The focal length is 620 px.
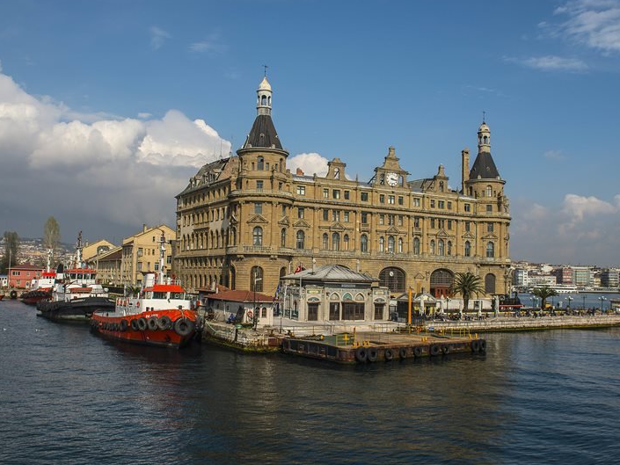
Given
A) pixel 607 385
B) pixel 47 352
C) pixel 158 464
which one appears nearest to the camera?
pixel 158 464

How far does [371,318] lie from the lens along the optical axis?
7355cm

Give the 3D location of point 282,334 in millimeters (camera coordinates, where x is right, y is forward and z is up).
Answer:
(-2716, 61998, -10228)

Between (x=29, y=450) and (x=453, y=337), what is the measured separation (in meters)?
45.5

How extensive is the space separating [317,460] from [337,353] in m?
25.9

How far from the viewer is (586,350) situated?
223 ft

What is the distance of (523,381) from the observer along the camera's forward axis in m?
48.1

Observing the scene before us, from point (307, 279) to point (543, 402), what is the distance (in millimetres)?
34606

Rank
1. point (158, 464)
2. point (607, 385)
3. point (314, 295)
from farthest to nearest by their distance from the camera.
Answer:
point (314, 295) > point (607, 385) > point (158, 464)

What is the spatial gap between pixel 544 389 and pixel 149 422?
28205 mm

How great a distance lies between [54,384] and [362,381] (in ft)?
72.9

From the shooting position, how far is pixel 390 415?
36556 mm

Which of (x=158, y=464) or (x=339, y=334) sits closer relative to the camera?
(x=158, y=464)

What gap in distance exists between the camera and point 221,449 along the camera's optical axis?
2999cm

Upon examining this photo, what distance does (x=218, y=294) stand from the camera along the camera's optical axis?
259ft

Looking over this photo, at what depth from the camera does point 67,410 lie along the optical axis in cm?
3642

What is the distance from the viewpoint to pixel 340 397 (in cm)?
4099

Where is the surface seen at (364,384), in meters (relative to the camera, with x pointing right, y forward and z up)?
(4.03, 45.78, -11.28)

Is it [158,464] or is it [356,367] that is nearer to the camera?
[158,464]

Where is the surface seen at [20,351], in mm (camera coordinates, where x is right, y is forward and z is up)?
(-27522, 59334, -11342)

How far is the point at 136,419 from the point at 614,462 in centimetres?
2489

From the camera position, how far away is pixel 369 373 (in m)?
50.8
